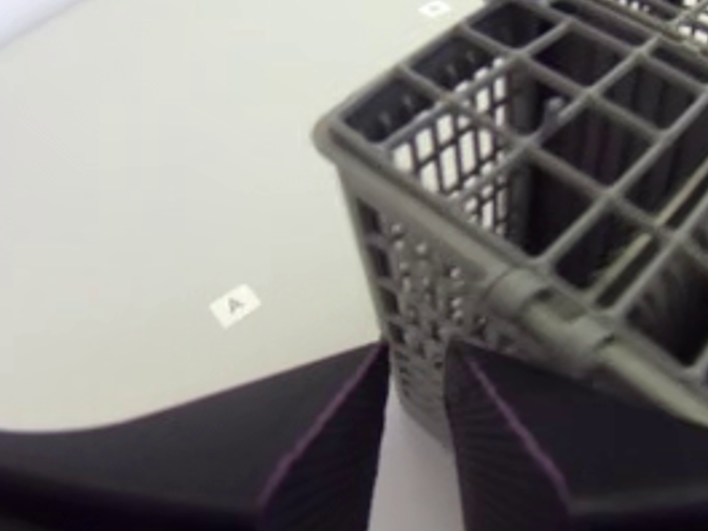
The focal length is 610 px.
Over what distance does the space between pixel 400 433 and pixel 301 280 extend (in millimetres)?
77

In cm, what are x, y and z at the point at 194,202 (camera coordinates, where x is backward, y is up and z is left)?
(-27.8, 2.8, 7.5)

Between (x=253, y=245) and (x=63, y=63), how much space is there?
25.4 centimetres

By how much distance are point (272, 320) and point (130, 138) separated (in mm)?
155

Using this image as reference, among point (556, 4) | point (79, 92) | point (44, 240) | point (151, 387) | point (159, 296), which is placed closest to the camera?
point (556, 4)

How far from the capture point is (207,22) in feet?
1.267

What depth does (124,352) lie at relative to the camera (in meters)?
0.232

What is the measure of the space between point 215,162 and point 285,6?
0.505 ft

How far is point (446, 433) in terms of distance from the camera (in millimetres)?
182

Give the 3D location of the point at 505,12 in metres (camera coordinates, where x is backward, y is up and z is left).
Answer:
(-0.134, 0.061, -0.036)

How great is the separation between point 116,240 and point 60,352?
0.202 ft

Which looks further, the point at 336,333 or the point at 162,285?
the point at 162,285

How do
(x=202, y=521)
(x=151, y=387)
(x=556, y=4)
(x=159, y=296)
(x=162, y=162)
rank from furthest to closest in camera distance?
(x=162, y=162)
(x=159, y=296)
(x=151, y=387)
(x=556, y=4)
(x=202, y=521)

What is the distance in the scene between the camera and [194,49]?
365mm

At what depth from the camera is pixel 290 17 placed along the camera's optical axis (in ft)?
1.221

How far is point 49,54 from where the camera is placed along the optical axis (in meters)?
0.401

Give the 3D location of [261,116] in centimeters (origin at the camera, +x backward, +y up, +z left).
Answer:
(-31.0, 7.7, 4.9)

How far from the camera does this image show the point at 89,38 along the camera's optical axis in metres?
0.402

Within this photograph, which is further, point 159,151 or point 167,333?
point 159,151

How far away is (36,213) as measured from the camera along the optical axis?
29.3 cm

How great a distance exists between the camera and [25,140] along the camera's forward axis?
0.336 metres

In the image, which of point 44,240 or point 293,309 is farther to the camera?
point 44,240

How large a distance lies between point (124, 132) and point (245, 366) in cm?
17.5
